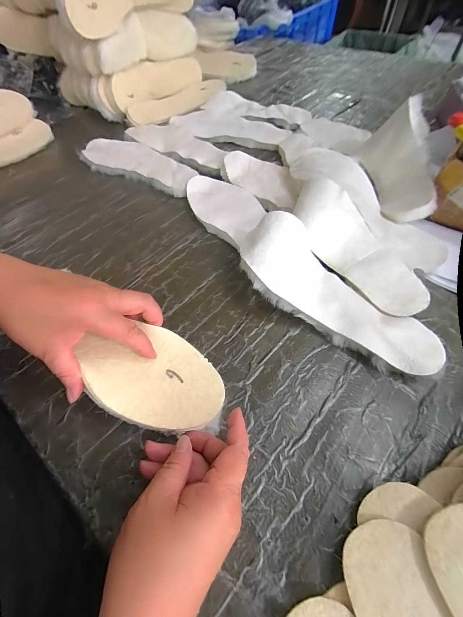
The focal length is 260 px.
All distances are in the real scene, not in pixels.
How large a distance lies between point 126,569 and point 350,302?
294 millimetres

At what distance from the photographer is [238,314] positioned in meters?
0.326

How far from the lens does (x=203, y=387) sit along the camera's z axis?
256 mm

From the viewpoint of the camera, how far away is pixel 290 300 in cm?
29.5

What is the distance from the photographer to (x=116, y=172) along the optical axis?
0.510 m

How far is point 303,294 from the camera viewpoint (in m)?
0.304

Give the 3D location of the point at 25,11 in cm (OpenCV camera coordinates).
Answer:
(-44.1, -63.4, 56.3)

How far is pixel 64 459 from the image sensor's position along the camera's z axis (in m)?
0.240

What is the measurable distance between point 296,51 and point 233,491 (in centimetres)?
117.3

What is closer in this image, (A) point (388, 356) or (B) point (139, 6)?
(A) point (388, 356)

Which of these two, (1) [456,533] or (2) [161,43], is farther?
(2) [161,43]

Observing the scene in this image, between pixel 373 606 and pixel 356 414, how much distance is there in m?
0.125

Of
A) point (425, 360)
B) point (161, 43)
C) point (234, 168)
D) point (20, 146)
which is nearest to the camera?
point (425, 360)

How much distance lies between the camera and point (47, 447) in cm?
24.7

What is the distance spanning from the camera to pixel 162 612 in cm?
13.4

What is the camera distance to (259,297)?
0.337 metres

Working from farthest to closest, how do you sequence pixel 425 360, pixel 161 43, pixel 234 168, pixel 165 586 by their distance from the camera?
pixel 161 43
pixel 234 168
pixel 425 360
pixel 165 586

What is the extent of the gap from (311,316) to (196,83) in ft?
2.383

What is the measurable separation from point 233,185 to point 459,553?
0.487 m

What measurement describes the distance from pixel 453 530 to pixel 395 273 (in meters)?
0.243

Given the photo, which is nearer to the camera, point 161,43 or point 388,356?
point 388,356

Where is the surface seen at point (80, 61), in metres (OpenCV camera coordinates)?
(-0.308, -0.506, 0.538)

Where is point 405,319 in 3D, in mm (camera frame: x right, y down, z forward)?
(191, 12, 290)
